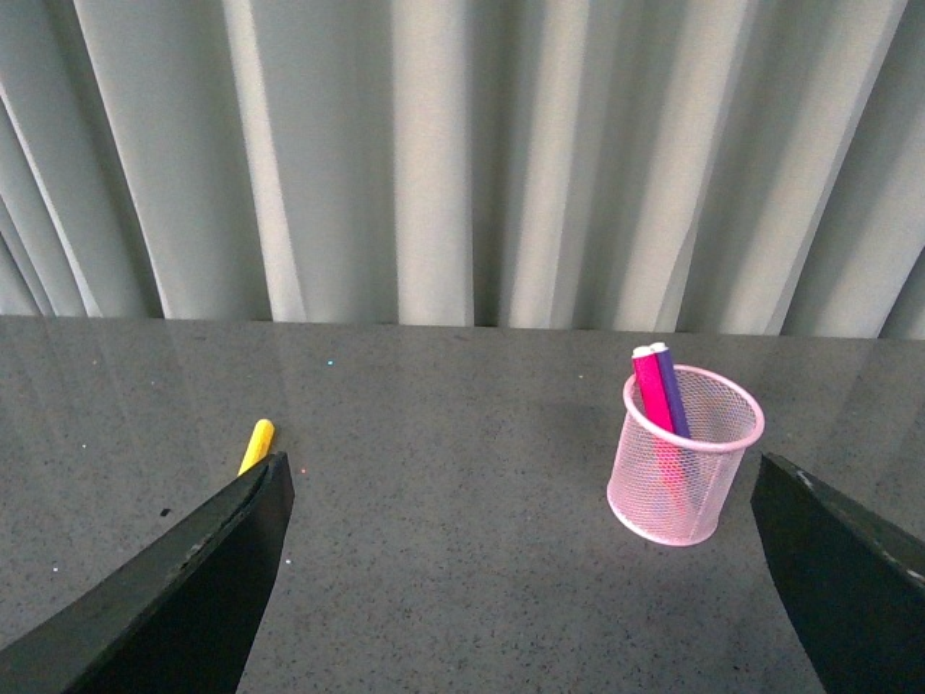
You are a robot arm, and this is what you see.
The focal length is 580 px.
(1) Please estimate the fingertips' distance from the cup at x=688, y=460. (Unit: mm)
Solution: 294 millimeters.
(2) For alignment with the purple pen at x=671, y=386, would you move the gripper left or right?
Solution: Right.
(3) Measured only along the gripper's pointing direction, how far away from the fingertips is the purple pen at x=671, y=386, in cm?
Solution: 24.0 centimeters.
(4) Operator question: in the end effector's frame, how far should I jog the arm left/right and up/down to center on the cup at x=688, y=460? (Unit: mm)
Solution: Right: 133 millimeters, down: 167 millimeters.
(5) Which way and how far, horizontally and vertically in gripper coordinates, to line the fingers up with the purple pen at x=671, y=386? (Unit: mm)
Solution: Right: 129 millimeters, down: 137 millimeters.
